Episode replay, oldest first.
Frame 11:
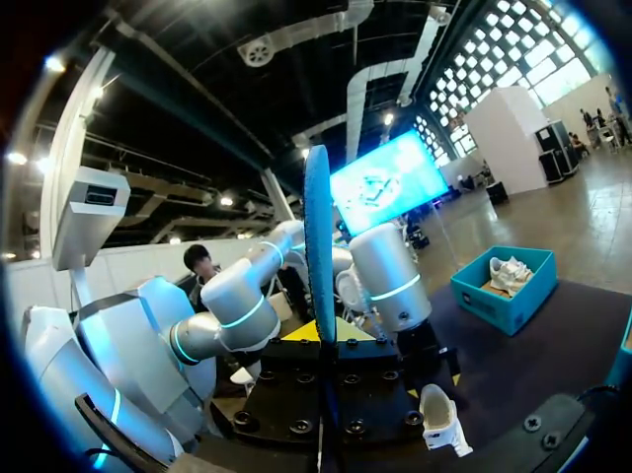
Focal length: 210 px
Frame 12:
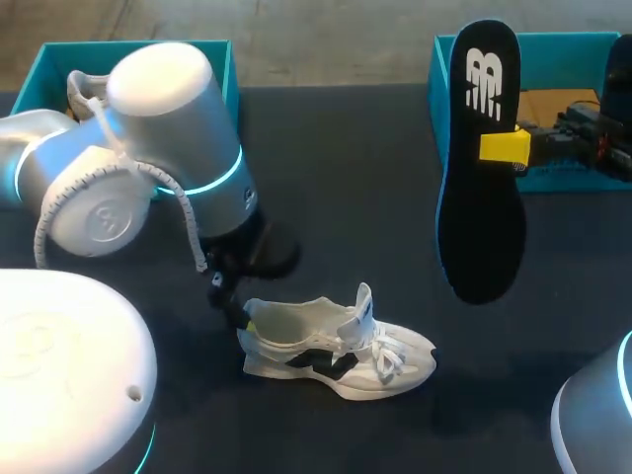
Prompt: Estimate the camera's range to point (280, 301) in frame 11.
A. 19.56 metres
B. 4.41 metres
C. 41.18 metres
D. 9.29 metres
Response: B. 4.41 metres

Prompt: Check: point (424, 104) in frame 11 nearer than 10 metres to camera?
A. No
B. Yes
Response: B. Yes

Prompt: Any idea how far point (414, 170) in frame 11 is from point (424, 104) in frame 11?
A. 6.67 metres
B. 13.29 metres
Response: A. 6.67 metres

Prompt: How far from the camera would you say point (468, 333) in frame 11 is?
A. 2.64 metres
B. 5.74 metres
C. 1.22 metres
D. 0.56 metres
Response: D. 0.56 metres

